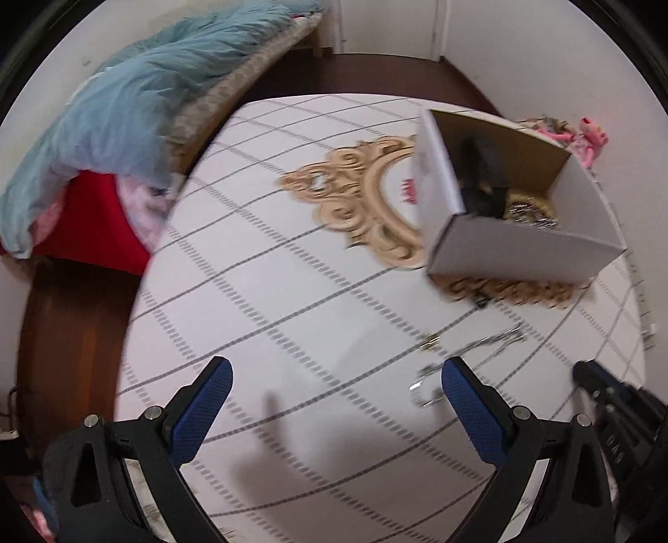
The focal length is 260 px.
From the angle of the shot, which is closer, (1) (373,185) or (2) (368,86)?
(1) (373,185)

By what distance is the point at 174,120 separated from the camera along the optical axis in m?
0.311

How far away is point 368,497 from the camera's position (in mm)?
119

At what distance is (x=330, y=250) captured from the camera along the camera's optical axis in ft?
0.633

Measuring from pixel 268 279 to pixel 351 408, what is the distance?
10.8 cm

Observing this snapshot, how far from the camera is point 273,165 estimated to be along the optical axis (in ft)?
0.789

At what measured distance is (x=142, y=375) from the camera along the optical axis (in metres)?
0.155

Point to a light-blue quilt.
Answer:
(125, 117)

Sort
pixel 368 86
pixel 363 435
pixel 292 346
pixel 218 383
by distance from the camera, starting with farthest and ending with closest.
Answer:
pixel 368 86 > pixel 292 346 > pixel 363 435 > pixel 218 383

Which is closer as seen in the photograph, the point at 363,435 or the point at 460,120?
the point at 363,435

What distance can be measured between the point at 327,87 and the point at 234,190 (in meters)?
1.449

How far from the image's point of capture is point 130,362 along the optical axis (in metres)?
0.159

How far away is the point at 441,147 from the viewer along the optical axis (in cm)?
13.8

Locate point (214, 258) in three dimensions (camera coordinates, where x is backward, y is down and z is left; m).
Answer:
(-0.196, -0.021, 0.100)

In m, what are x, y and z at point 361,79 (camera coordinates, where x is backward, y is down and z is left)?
(-1.260, -1.319, -0.166)

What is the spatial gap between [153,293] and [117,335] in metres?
0.767

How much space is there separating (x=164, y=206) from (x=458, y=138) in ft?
1.351

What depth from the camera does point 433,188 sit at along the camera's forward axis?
0.152m
